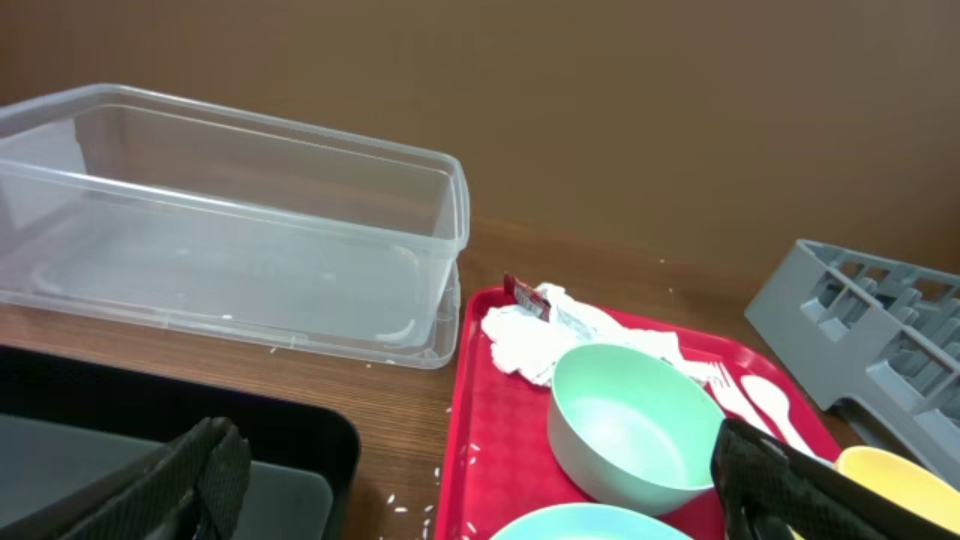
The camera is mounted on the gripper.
[request] What move in the plane at right angles to the fingers makes the tool tip face the red tray at column 504, row 479 head-on? [centimetres] Roughly is fine. Positive means right and up.
[reply] (1, -17)
[request] In this image, how far are the gripper's fingertips from the black tray at column 87, row 413? [centimetres] Roughly is fine.
[reply] 26
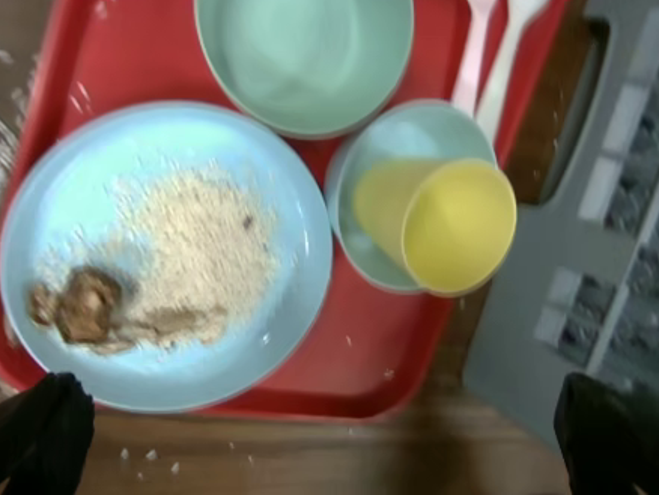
[request] What move in the plane at right angles to the fingers makes the tool tip face the red tray at column 121, row 45 head-on? [centimetres] Roughly is fine. Count right and up as positive.
[reply] (-11, 4)
[request] In this image, how far are the gripper's fingertips from the light blue bowl at column 151, row 139? [centimetres] Roughly is fine.
[reply] 22
